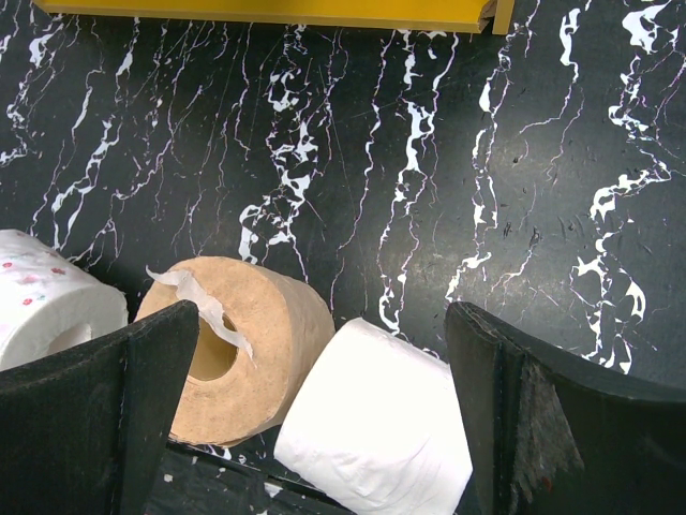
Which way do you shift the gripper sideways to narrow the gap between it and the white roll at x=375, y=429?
Right

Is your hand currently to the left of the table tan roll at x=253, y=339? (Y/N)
N

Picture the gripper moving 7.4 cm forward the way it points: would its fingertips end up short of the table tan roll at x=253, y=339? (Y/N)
N

